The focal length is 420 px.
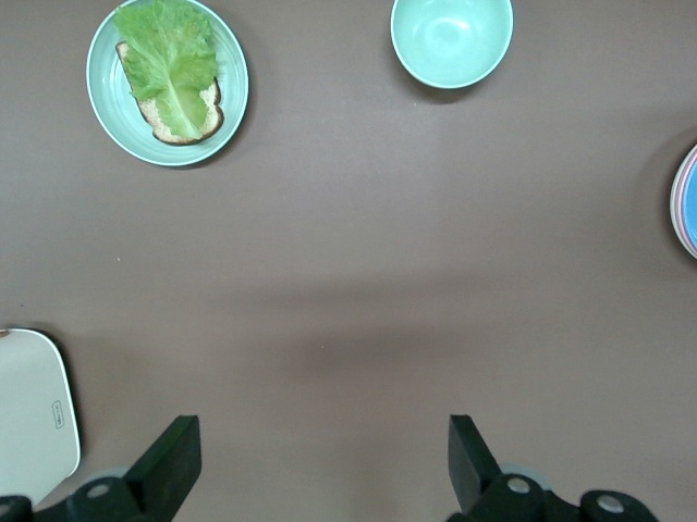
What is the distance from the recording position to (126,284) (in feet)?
1.925

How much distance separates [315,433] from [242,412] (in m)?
0.110

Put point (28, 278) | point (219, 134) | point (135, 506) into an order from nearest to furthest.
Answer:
point (135, 506), point (219, 134), point (28, 278)

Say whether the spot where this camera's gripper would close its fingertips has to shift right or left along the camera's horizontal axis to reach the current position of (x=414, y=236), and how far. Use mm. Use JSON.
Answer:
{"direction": "right", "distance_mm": 93}

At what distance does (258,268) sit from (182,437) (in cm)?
44.7

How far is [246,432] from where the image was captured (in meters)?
0.616

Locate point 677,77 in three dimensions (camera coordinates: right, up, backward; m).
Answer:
(0.399, 0.231, -0.514)

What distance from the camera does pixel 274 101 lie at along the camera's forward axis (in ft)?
1.766

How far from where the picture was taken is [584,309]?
0.565m

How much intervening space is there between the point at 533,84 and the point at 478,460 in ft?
1.732

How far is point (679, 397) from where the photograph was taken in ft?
1.901

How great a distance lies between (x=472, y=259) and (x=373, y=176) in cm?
17.0

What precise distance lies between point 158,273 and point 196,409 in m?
0.206

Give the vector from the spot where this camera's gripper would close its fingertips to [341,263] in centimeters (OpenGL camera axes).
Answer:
(-0.4, 6.5, -40.2)

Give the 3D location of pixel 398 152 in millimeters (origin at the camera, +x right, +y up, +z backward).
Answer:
(59, 145, -541)

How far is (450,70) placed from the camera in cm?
50.7

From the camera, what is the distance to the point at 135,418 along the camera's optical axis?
0.621 meters

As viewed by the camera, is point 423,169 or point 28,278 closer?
point 423,169

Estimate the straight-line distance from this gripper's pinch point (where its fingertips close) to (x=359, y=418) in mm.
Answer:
467

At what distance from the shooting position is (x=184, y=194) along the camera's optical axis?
0.563 m

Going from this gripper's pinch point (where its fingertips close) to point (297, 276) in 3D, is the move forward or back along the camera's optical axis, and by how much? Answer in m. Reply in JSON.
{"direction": "forward", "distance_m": 0.408}

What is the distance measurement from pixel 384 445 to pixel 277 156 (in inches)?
17.04

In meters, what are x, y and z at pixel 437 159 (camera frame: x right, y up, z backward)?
(0.109, 0.137, -0.541)

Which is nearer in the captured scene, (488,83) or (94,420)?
(488,83)

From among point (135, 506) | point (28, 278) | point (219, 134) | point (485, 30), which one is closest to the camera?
point (135, 506)

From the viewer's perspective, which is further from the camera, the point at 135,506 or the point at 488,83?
the point at 488,83

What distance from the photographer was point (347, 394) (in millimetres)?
598
